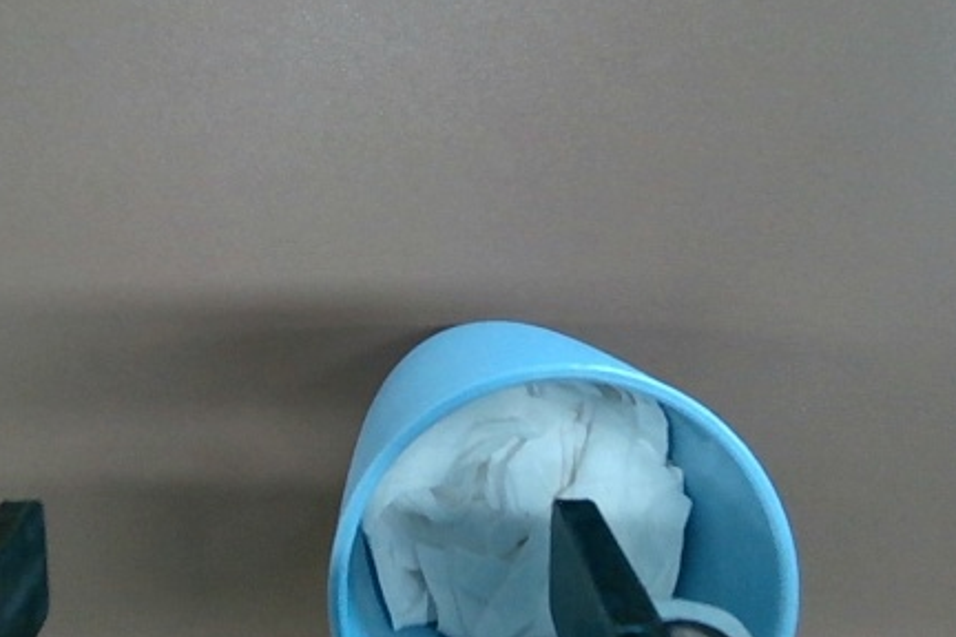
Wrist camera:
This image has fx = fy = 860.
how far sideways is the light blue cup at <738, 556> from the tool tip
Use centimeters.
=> 8.4cm to the right.
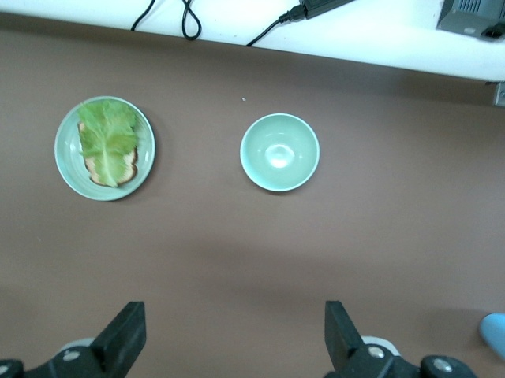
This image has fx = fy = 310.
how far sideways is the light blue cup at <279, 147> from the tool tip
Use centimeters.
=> 5.5cm to the right.
